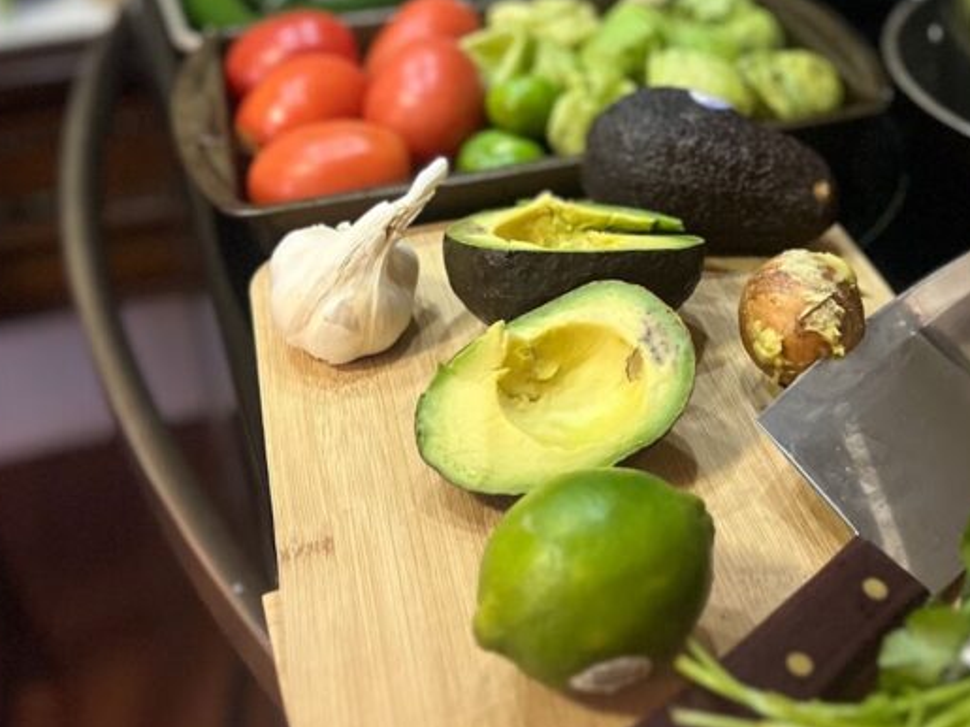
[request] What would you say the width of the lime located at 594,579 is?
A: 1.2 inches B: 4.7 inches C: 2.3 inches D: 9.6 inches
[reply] C
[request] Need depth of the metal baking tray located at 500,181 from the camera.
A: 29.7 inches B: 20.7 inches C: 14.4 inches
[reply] A
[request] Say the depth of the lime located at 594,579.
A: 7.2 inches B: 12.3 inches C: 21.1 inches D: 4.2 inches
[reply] C
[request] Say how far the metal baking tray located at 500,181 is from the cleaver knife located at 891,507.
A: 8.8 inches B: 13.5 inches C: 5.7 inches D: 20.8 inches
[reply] A
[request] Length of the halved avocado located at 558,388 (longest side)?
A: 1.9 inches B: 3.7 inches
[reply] B
